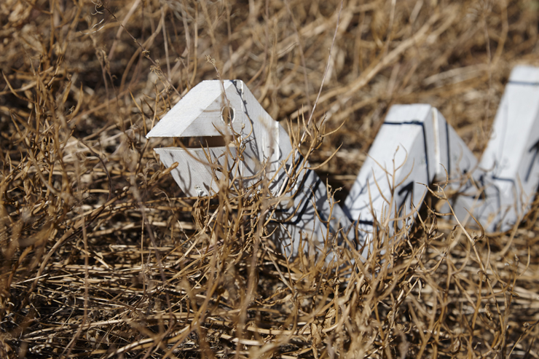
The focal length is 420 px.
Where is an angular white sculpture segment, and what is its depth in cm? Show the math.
Position in the image: (253, 163)
Edge pixels: (178, 102), (340, 237)
Size in the image = sqrt((340 - 178)^2 + (237 - 102)^2) = 211 px
Physical size: about 31.0 cm
Depth = focal length * physical size / size in the image = 420 * 31.0 / 211 = 61.7 cm
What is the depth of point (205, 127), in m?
0.563
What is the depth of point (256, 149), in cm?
61.2
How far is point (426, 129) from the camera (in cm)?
76.2
